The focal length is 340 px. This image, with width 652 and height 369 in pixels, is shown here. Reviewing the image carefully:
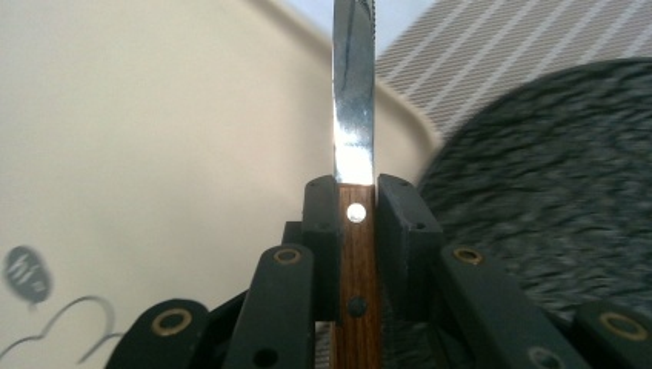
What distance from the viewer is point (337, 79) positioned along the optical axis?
0.097 metres

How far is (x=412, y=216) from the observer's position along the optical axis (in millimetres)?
80

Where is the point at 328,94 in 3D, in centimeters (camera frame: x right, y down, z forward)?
(0.1, -4.4, 16.6)

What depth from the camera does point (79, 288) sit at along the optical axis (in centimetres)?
15.5

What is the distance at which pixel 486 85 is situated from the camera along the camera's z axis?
163mm

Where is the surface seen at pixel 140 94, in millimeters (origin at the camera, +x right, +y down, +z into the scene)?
(-99, -48, 178)

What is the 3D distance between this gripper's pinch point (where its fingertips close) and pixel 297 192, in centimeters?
4.9

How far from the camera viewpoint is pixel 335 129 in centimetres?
9.6

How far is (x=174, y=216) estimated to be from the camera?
159 millimetres

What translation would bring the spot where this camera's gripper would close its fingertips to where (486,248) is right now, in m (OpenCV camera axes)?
(0.054, 0.018, 0.017)

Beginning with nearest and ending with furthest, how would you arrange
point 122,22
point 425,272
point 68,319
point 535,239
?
point 425,272 → point 535,239 → point 68,319 → point 122,22

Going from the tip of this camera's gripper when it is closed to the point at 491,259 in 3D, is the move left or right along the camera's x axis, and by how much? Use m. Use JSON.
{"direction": "right", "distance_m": 0.026}

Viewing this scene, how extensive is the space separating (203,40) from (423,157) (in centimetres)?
13.3

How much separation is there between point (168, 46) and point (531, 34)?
0.192 meters

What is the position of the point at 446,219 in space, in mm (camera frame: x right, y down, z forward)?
(47, 14, 130)

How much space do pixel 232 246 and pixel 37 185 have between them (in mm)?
111

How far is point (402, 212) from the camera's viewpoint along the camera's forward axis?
0.265ft

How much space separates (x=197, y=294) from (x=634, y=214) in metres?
0.184

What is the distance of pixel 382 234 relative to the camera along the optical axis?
8.9cm

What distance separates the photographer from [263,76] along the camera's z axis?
0.567 ft

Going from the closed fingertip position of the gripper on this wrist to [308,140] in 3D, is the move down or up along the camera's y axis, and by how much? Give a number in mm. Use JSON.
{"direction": "up", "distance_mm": 27}

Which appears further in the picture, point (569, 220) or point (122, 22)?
point (122, 22)

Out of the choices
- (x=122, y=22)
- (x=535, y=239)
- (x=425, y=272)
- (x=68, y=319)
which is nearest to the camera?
(x=425, y=272)

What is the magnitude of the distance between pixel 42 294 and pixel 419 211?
7.01 inches

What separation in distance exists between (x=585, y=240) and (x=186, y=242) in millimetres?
169

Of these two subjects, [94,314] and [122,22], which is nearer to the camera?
[94,314]

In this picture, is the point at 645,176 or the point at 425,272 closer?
the point at 425,272
